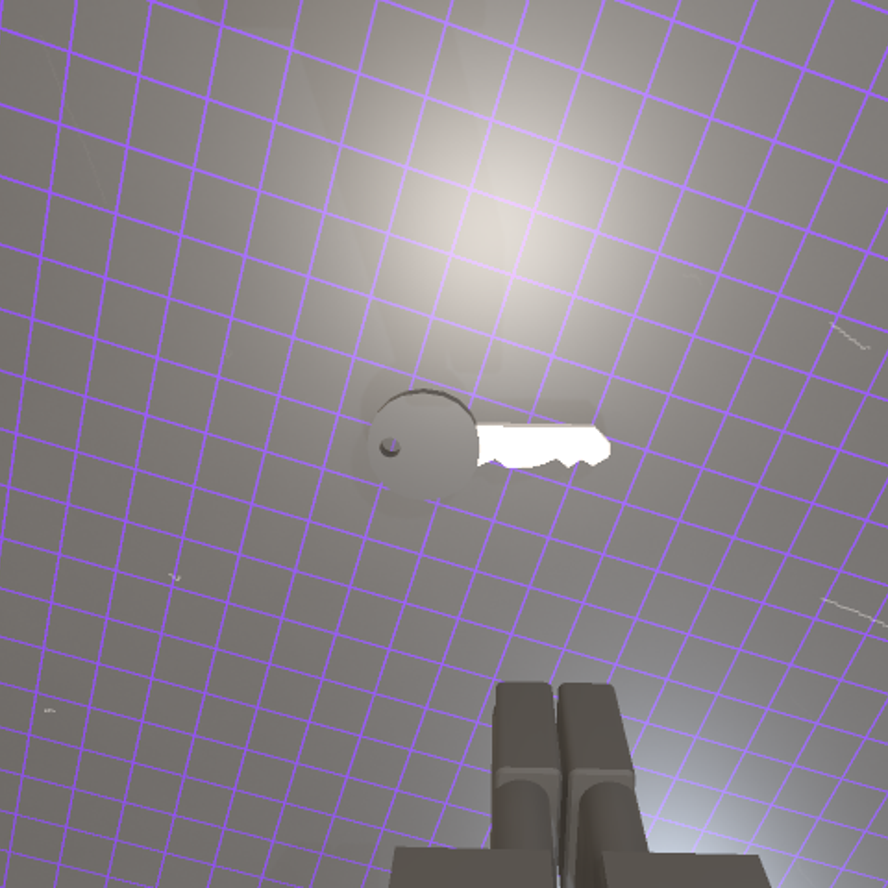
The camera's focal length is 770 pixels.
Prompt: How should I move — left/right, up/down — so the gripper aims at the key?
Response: Left: 15mm / up: 40mm

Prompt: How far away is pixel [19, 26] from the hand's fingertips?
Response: Approx. 148mm

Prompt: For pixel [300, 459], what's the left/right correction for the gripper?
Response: Left: 48mm

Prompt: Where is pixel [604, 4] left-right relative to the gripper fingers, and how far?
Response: Right: 8mm

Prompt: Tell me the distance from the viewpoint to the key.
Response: Approx. 147mm

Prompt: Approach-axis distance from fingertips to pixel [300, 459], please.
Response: Approx. 40mm

